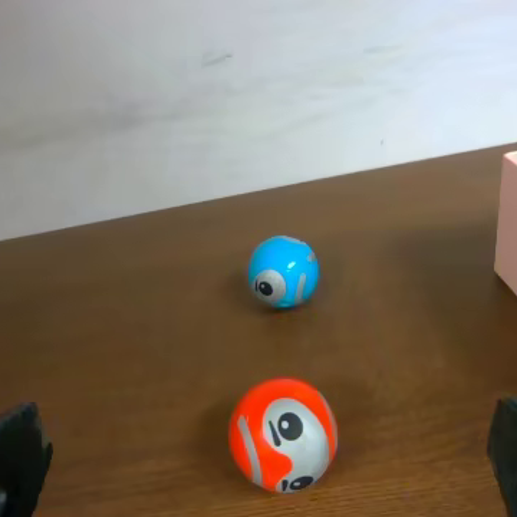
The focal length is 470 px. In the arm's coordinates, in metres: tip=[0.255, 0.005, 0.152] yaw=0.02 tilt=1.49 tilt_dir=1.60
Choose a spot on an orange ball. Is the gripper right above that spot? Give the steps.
Orange ball: pixel (272, 474)
Where the gripper would land: below the picture
Gap right in the picture ≈ -0.023 m
Gap up in the picture ≈ 0.076 m
Picture right, in the arm's axes = (cos(yaw), sin(yaw)) = (cos(0.02), sin(0.02)) = (1.000, 0.020)
Picture up, in the arm's axes = (-sin(yaw), cos(yaw)) = (-0.020, 1.000)
Move = gap right × picture right + gap up × picture up = -0.023 × (1.000, 0.020) + 0.076 × (-0.020, 1.000) = (-0.025, 0.076) m
Target = tip + move = (0.255, 0.005) + (-0.025, 0.076) = (0.230, 0.081) m
Distance to move = √((-0.025)² + 0.076²) = 0.080 m
Lined up (within 0.02 m)? 0.080 ≥ 0.02, so no
